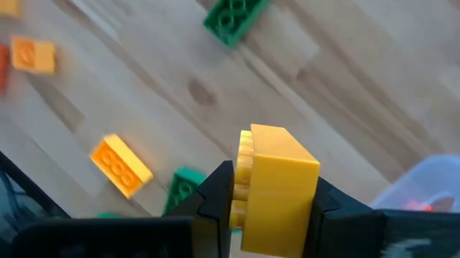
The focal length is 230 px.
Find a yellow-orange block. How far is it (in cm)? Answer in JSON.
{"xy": [113, 158], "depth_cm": 25.2}
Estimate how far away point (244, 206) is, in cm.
7.9
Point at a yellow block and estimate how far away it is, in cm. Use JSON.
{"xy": [277, 165], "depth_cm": 7.2}
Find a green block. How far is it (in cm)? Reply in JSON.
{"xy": [233, 13], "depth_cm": 19.8}
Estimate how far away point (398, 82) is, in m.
0.204
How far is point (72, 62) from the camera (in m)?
0.261
